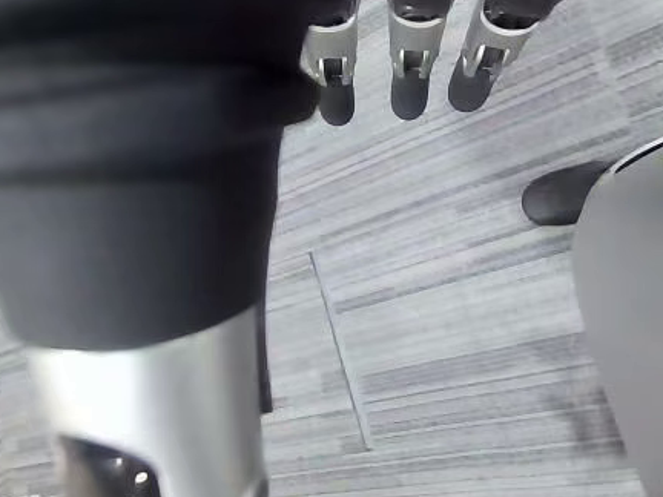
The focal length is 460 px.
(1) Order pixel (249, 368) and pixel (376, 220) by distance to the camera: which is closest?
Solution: pixel (249, 368)
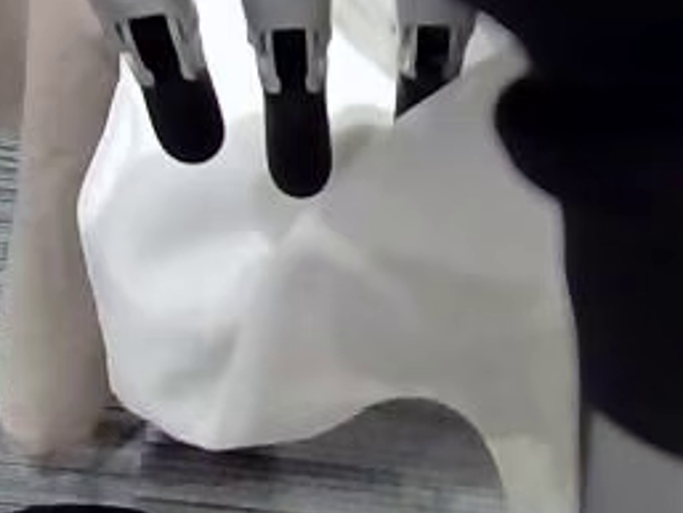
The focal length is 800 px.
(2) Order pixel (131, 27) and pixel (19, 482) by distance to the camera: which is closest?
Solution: pixel (131, 27)
